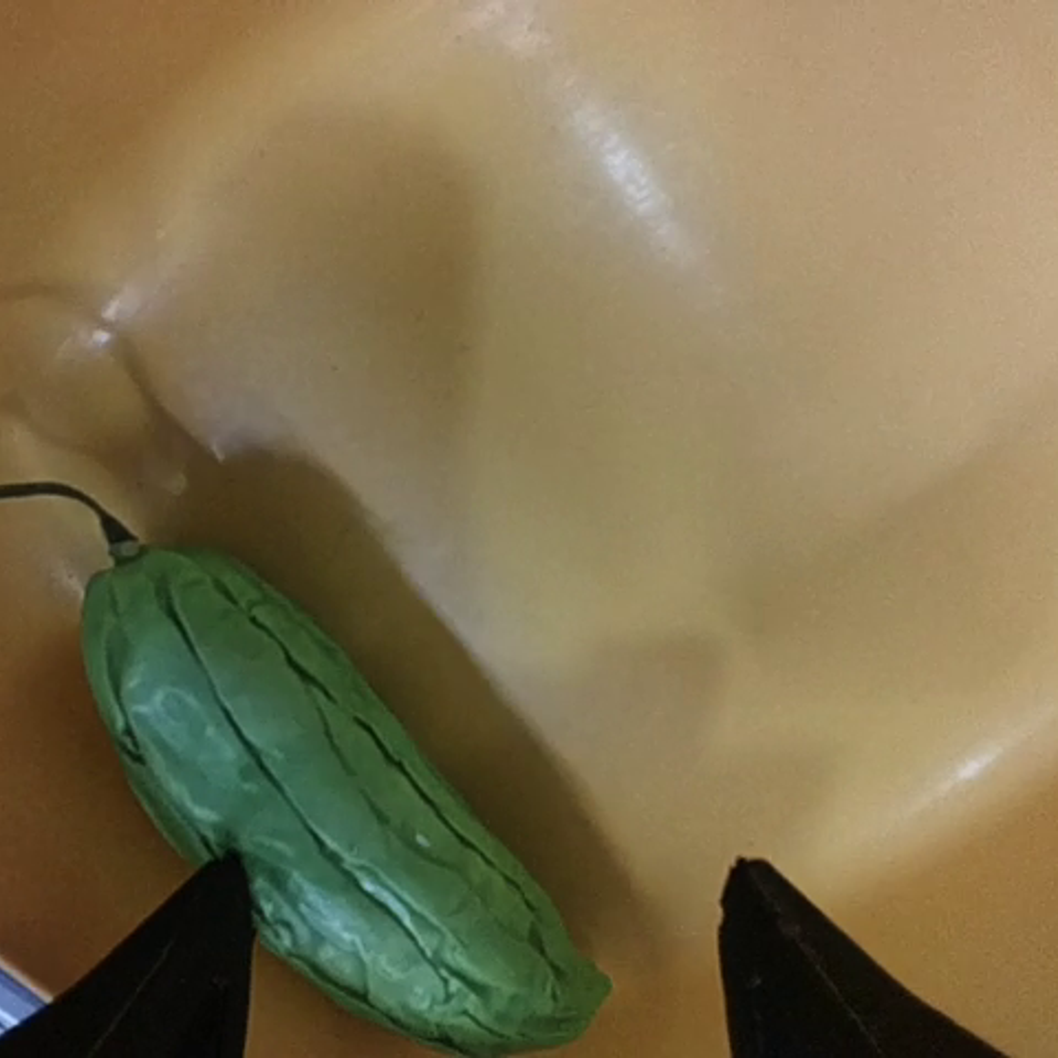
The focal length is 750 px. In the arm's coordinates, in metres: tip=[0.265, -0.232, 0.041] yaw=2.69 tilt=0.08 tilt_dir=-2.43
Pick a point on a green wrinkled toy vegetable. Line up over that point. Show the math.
Green wrinkled toy vegetable: pixel (261, 750)
Going straight down, the gripper lands at: (485, 899)
Gap right in the picture ≈ -0.027 m
Gap up in the picture ≈ 0.026 m
Picture right, in the arm's axes = (cos(yaw), sin(yaw)) = (cos(2.69), sin(2.69)) = (-0.900, 0.436)
Picture up, in the arm's axes = (-sin(yaw), cos(yaw)) = (-0.436, -0.900)
Move = gap right × picture right + gap up × picture up = -0.027 × (-0.900, 0.436) + 0.026 × (-0.436, -0.900) = (0.013, -0.035) m
New position = tip + move = (0.265, -0.232) + (0.013, -0.035) = (0.278, -0.267) m
Distance to move = √(0.013² + (-0.035)²) = 0.037 m
Lined up to begin with (within 0.02 m)? 0.037 ≥ 0.02, so no
